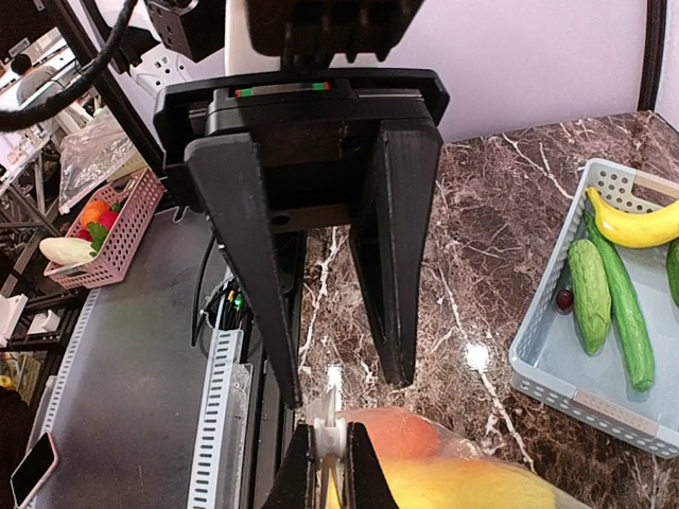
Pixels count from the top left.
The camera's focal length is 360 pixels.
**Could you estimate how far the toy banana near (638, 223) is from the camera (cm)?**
30.4 cm

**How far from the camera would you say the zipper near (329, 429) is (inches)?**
3.5 in

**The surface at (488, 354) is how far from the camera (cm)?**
34.3 cm

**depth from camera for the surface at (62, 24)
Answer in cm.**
42.1 cm

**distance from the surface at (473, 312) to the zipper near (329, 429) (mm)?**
332 mm

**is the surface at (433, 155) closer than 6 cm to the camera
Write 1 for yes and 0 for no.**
0

